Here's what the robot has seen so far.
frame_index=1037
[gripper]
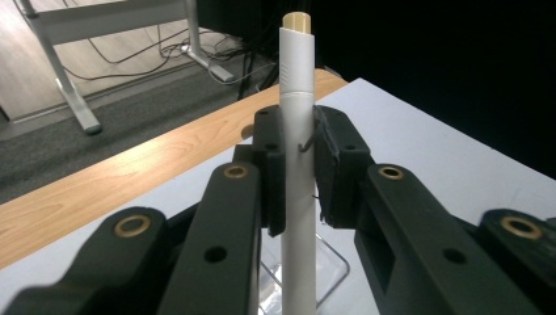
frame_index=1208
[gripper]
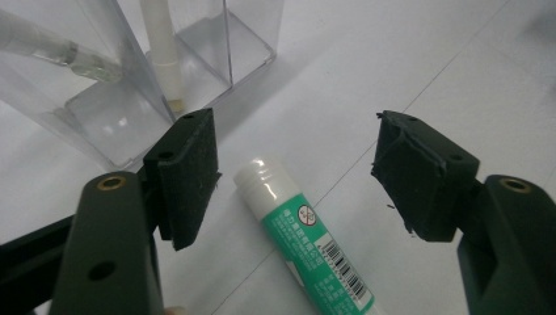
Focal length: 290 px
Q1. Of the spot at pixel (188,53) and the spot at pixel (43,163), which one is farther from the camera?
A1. the spot at pixel (43,163)

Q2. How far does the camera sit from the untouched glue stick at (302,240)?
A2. about 12.5 centimetres

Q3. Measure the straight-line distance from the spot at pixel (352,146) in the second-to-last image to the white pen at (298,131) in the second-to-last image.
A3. about 2.5 centimetres

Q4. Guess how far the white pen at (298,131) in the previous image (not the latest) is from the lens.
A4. about 10.5 centimetres

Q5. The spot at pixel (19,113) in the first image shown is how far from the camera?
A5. about 132.4 centimetres

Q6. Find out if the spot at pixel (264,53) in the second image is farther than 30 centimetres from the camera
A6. no

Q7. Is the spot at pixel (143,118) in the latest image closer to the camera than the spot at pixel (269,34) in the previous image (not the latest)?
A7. yes

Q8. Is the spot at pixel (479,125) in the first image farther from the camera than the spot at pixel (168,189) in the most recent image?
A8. yes

